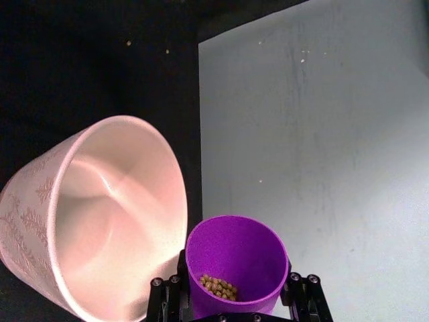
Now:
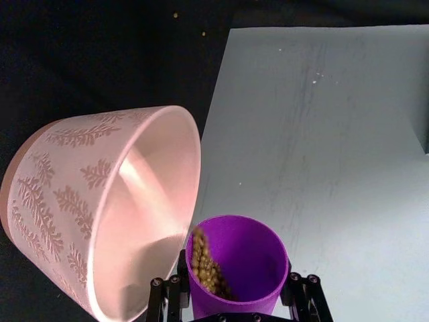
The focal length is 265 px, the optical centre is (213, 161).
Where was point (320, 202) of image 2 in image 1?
[346, 175]
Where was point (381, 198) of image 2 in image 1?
[409, 152]
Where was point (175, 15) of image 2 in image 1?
[128, 43]
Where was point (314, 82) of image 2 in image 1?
[303, 60]
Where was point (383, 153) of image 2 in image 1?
[396, 105]
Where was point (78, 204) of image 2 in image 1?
[35, 220]
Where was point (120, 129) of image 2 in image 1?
[63, 148]
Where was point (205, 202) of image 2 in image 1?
[232, 209]
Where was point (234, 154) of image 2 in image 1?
[246, 155]
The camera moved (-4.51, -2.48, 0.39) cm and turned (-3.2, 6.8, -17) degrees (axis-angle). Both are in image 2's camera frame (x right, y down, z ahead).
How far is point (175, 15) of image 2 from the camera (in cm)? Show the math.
In image 1: (128, 43)
Lens distortion: small
With the camera's turn undone = (128, 43) rotated by (3.2, -6.8, 17) degrees = (133, -6)
Shift in x = 133 - 175 = -42 px
Pixels from centre = 133 - 213 = -80 px
Depth = (focal length * move right - pixels from centre * move ahead) / shift = (265 * (-4.51) - (-80) * 0.39) / (-42) = (-1195.15 - (-31.2)) / (-42) = -1163.95 / (-42) = 27.7 cm
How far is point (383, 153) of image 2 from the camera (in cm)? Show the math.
In image 1: (396, 105)
Lens distortion: small
With the camera's turn undone = (396, 105) rotated by (3.2, -6.8, 17) degrees = (364, 142)
Shift in x = 364 - 383 = -19 px
Pixels from centre = 364 - 213 = 151 px
Depth = (focal length * move right - pixels from centre * move ahead) / shift = (265 * (-4.51) - 151 * 0.39) / (-19) = (-1195.15 - 58.89) / (-19) = -1254.04 / (-19) = 66.0 cm
